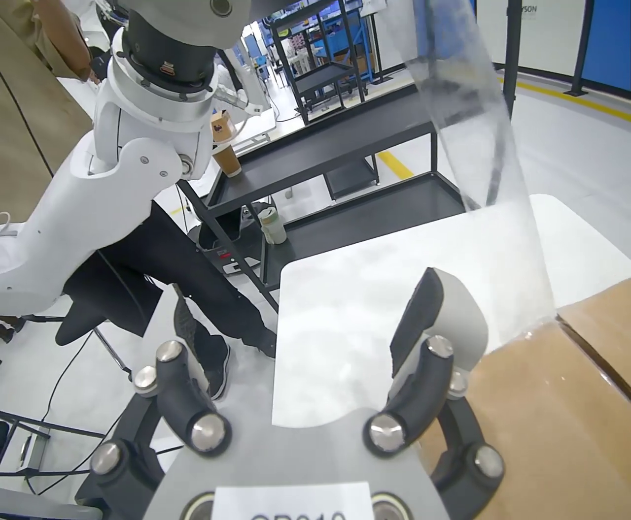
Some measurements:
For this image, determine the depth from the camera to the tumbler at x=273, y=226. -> 845 millimeters
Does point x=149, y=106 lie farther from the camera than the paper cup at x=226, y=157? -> no
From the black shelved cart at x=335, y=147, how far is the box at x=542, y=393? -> 586 millimeters
